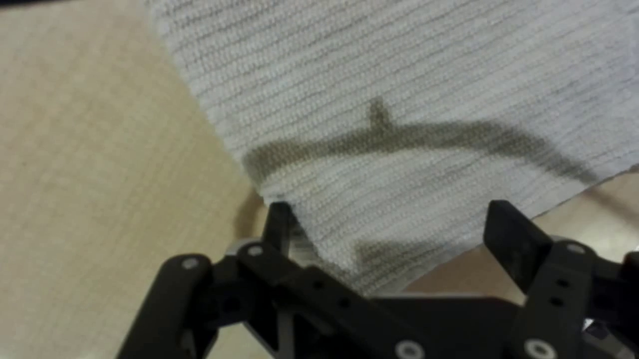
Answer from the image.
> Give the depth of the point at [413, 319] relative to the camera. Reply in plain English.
The point at [413, 319] sits about 8.8 cm away.
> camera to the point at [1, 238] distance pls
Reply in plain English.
16.5 cm or so.
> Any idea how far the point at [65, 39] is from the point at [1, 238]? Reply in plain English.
About 9.5 cm apart.
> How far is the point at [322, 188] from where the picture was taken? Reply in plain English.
16.5 cm, roughly.
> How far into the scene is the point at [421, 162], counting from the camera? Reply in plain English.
16.8 cm or so.
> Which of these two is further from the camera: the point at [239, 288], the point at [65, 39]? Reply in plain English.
I think the point at [65, 39].
